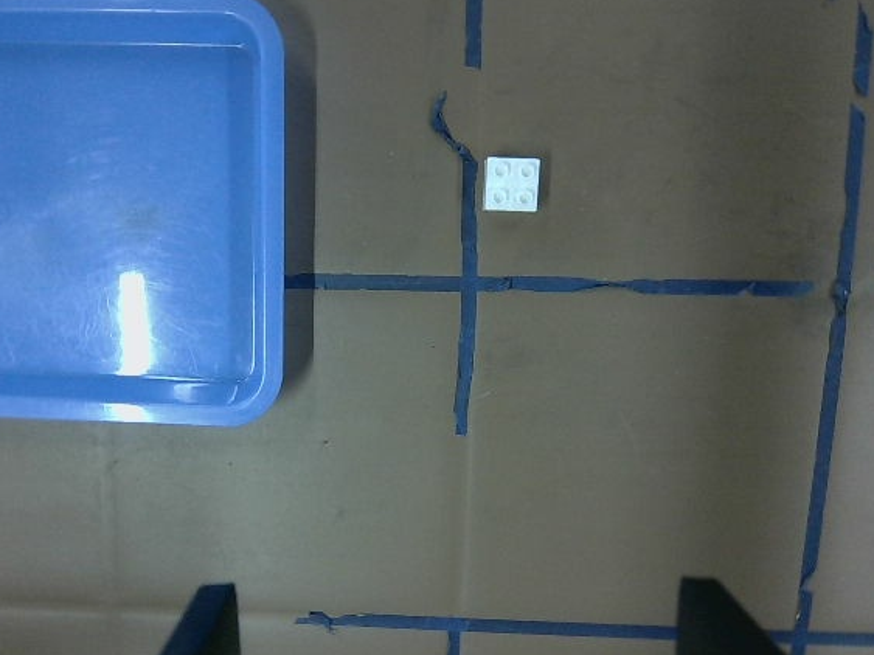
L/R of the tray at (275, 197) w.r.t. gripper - left
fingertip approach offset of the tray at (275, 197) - 29 centimeters
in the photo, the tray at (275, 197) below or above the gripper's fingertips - above
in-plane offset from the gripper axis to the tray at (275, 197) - left by 9 centimeters; up by 11 centimeters
